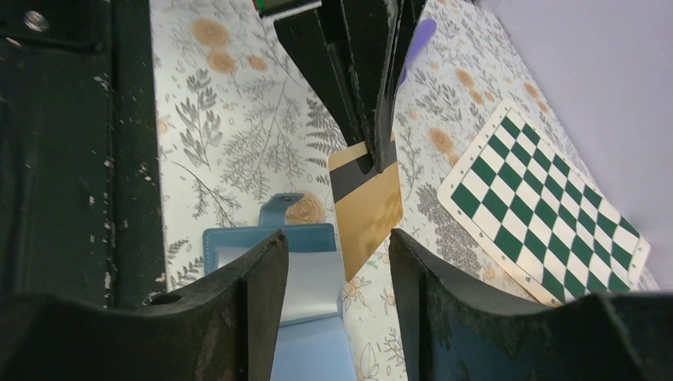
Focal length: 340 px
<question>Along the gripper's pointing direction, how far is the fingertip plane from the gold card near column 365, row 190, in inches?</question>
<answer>about 0.8 inches</answer>
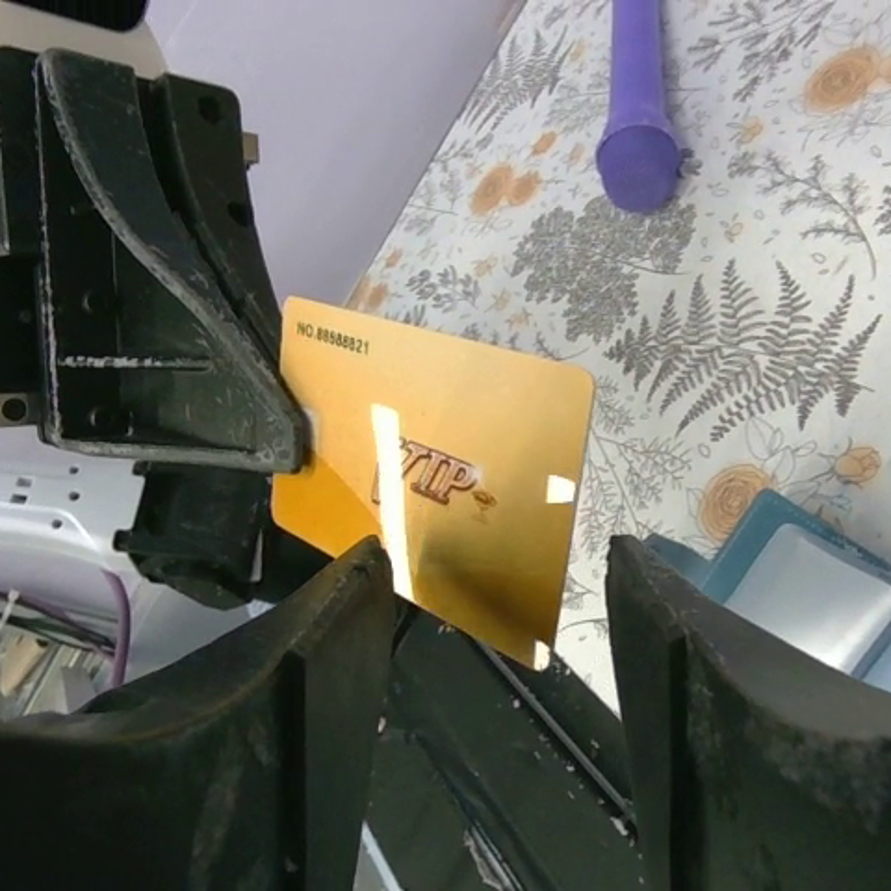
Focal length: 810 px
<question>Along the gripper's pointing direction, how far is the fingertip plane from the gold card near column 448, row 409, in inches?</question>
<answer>about 0.7 inches</answer>
